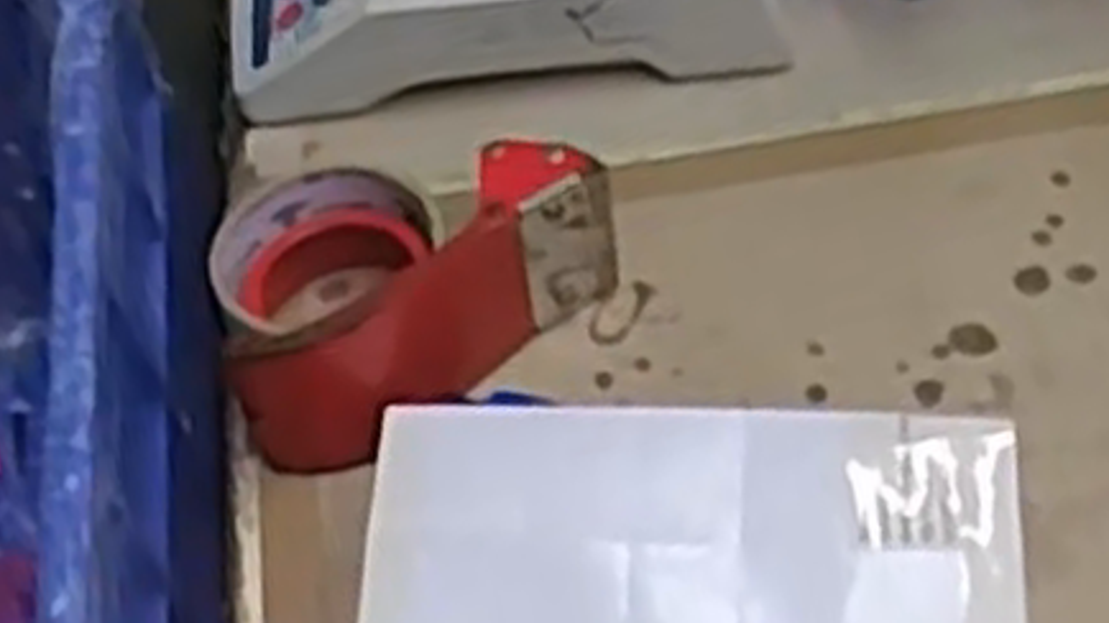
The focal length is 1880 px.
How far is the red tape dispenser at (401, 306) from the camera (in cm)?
67.1
